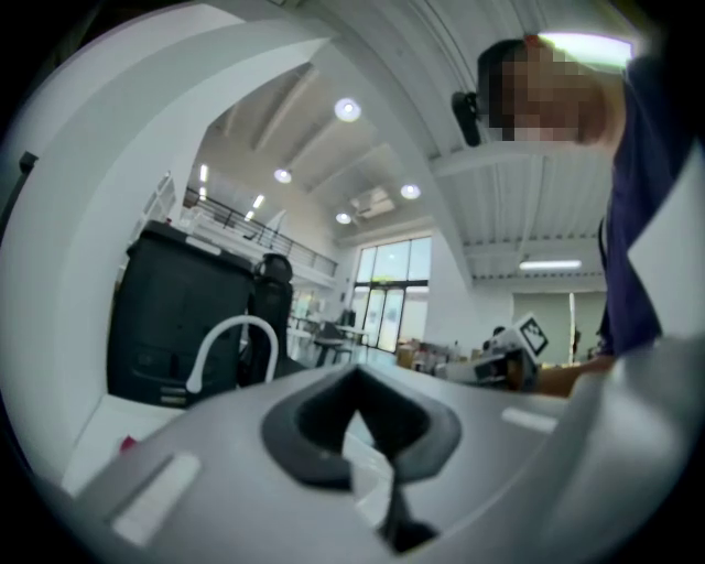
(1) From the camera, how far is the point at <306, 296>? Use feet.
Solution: roughly 20.4ft
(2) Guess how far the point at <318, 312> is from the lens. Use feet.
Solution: roughly 20.2ft
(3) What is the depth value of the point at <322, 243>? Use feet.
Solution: roughly 22.7ft
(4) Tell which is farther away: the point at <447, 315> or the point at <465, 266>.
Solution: the point at <447, 315>
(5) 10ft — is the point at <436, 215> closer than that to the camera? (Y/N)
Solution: Y
